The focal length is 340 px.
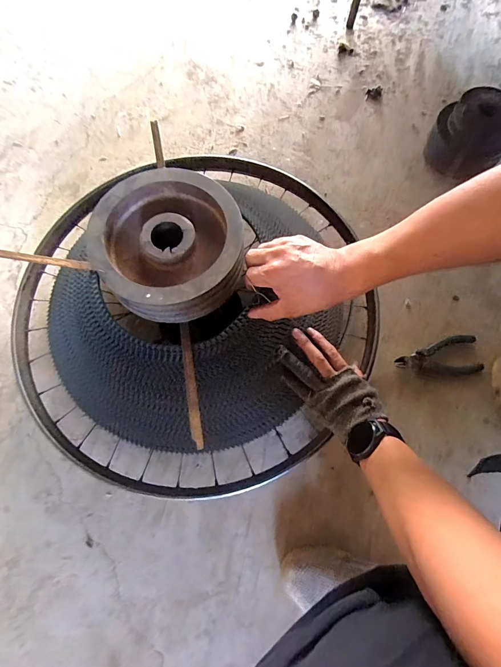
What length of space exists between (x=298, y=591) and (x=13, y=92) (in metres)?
1.267

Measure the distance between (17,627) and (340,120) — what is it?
45.38 inches

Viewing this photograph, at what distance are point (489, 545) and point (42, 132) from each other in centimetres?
109.2

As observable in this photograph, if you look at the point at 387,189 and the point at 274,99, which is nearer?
the point at 387,189

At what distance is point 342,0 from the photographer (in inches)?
37.04

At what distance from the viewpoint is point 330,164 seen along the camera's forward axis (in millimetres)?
771

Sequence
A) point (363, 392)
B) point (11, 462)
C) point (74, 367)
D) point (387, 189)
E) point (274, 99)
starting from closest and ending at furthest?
point (363, 392), point (74, 367), point (11, 462), point (387, 189), point (274, 99)

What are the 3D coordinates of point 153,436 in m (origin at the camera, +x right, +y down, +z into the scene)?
(-0.146, 0.155, 0.502)

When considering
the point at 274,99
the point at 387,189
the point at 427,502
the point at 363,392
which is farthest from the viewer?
the point at 274,99

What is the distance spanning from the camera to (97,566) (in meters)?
0.527

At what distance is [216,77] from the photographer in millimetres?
862

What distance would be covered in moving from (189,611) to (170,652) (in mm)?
54

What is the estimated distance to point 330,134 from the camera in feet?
2.614

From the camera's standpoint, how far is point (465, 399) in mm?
586

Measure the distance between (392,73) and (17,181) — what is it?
0.953 m

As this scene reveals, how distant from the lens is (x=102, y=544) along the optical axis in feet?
1.762

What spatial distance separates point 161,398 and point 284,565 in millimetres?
305

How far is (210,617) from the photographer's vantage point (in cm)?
50.7

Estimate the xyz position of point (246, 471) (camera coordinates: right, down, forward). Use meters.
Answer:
(-0.007, 0.223, 0.543)

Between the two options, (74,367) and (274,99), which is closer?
(74,367)

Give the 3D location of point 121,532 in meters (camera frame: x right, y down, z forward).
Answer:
(-0.208, 0.321, 0.539)

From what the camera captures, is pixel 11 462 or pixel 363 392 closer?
pixel 363 392

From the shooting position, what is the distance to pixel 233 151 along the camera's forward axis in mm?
777
